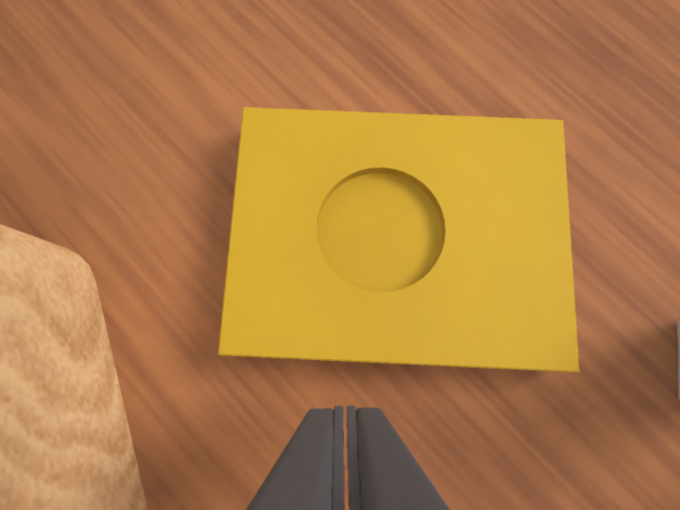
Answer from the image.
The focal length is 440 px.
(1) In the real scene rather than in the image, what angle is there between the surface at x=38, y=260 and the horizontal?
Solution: 90 degrees
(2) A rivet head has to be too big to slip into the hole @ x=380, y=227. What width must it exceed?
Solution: 4.5 centimeters
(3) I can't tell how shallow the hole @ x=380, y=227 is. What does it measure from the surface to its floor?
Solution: 0.5 centimeters
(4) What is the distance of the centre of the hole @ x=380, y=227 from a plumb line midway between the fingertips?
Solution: 6.1 centimeters
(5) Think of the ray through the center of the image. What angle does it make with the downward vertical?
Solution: 12 degrees
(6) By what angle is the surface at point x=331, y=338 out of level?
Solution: 0 degrees
